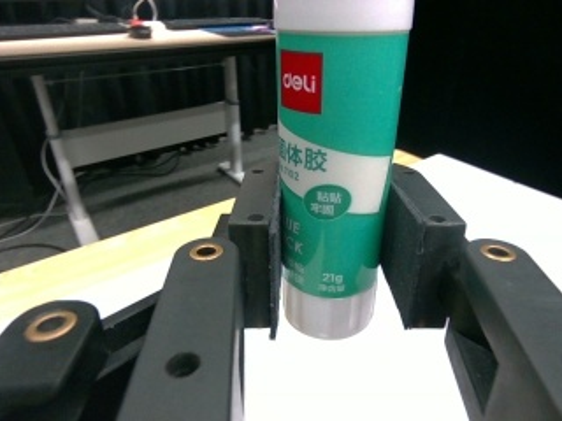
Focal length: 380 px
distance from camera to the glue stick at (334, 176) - 0.086 m
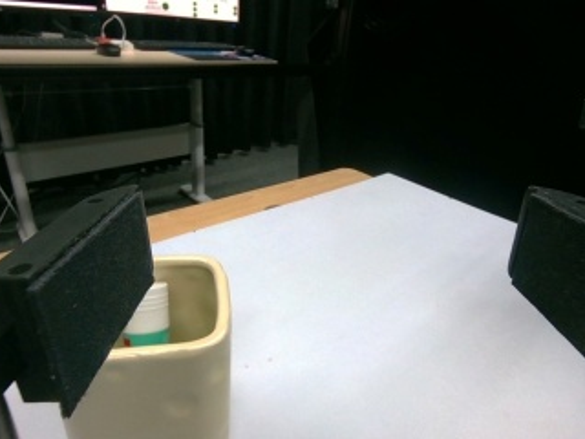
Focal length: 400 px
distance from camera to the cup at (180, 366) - 0.179 m
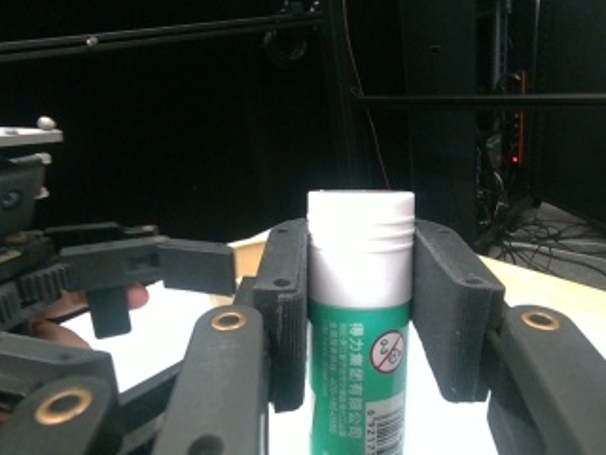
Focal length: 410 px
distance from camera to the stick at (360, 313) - 0.090 m
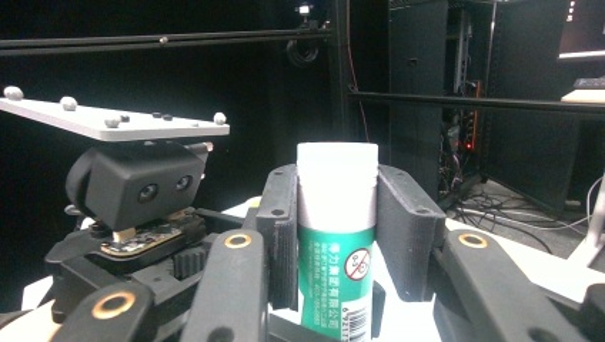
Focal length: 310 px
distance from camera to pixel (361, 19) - 1.327 m
